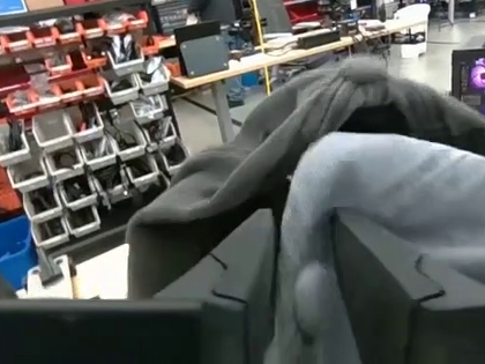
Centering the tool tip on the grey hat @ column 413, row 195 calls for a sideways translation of 1.1 in right.
